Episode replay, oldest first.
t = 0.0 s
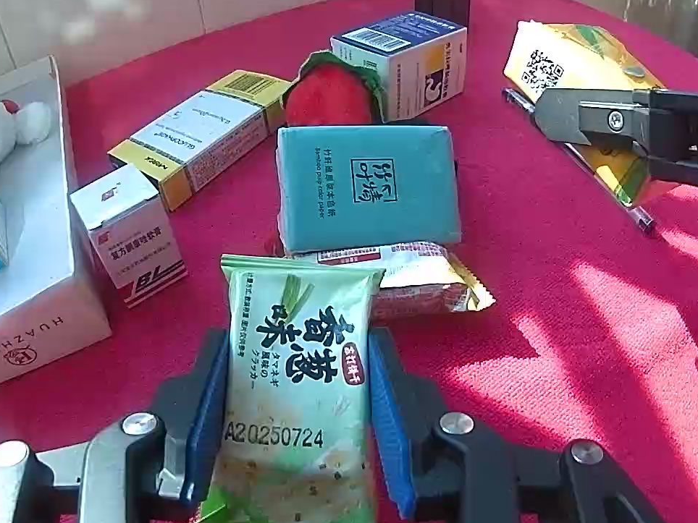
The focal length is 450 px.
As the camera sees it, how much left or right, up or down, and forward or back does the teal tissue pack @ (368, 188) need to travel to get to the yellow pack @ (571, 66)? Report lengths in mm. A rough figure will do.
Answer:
64 right, 39 up and 52 back
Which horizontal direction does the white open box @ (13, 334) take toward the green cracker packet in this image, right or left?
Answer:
right
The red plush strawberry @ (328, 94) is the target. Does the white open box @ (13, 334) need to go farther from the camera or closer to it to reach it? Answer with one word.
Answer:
farther
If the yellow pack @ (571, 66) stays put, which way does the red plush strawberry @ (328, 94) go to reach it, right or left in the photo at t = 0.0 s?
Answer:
right
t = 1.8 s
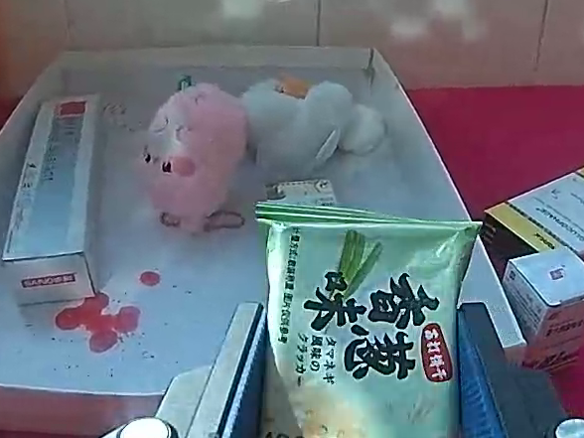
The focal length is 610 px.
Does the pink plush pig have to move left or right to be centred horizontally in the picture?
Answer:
right
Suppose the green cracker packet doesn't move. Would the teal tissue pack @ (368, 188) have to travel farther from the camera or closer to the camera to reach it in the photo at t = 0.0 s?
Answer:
closer
